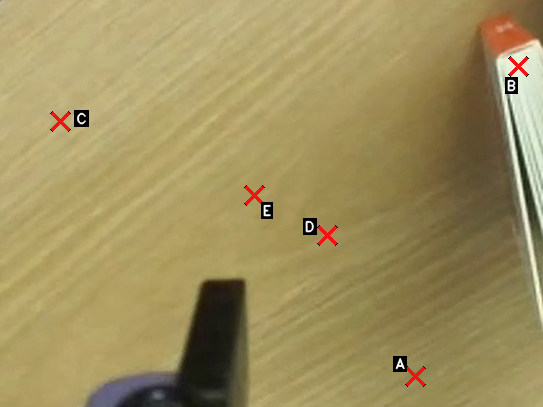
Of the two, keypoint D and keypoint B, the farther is keypoint D.
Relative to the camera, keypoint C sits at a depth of 400 mm.
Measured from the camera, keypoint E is 395 mm away.
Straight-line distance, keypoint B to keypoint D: 142 mm.
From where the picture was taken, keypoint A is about 403 mm away.
